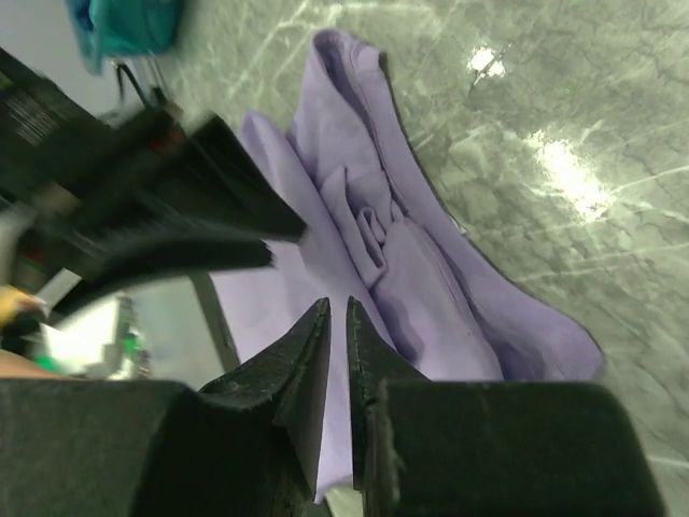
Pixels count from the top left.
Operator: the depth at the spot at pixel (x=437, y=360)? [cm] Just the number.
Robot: 22.4
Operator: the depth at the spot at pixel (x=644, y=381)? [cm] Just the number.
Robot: 15.9
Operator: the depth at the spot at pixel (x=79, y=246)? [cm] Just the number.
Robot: 15.0
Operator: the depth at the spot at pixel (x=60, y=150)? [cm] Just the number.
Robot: 16.9
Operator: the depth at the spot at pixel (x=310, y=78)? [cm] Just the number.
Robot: 25.5
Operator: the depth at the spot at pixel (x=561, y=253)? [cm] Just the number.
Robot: 17.6
